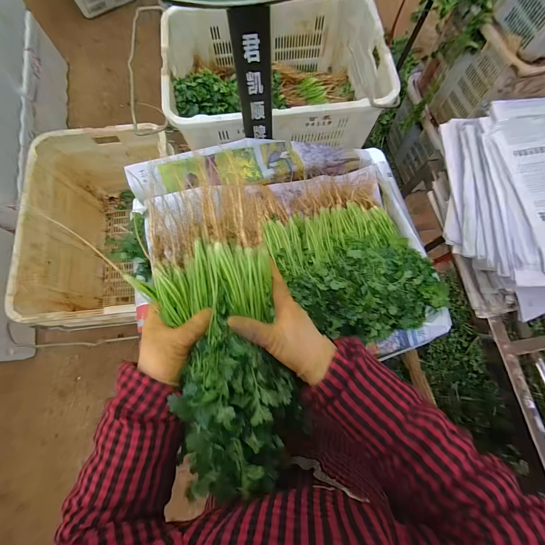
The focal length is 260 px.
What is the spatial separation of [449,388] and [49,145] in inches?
75.61

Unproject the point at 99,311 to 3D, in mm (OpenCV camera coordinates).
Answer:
(-509, 116, 768)

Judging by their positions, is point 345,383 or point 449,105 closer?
point 345,383

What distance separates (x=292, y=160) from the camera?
23.68 inches

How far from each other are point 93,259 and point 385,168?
1.13 metres

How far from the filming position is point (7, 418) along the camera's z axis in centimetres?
109.5

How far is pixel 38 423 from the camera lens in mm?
1132

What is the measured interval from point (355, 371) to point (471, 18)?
4.171 ft

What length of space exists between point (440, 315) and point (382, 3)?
186.3 centimetres

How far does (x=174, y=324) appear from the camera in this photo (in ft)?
1.05

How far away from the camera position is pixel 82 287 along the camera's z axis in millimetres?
1019

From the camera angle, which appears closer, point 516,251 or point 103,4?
point 516,251

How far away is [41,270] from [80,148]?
1.536 feet

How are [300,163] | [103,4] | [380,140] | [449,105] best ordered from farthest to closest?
[103,4], [380,140], [449,105], [300,163]

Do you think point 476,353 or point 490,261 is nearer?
point 490,261

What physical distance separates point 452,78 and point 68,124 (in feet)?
6.81

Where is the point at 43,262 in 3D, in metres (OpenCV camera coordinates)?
(-0.763, -0.034, 0.869)

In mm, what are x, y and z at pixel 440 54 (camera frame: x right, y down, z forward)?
(680, -881, 1051)

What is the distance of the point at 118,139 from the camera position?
3.259 ft

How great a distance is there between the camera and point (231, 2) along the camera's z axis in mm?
349

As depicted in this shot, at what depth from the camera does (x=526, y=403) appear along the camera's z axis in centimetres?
48.4

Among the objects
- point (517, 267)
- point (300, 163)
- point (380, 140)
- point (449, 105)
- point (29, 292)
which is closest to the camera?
point (517, 267)

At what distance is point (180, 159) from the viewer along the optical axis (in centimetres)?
56.2
